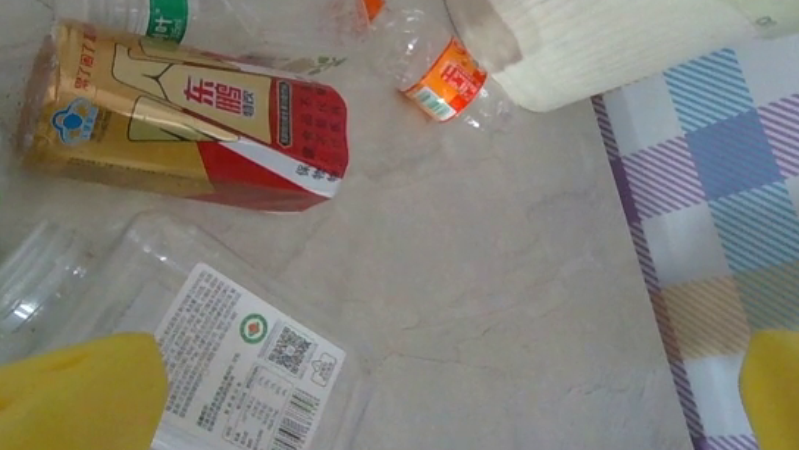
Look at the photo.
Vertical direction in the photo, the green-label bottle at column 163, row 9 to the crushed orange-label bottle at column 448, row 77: down.
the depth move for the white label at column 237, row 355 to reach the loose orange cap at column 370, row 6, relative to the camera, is farther
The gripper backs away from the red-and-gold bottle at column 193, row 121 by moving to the right.
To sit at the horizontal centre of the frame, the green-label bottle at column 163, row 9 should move right.
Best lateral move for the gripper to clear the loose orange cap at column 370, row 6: right.
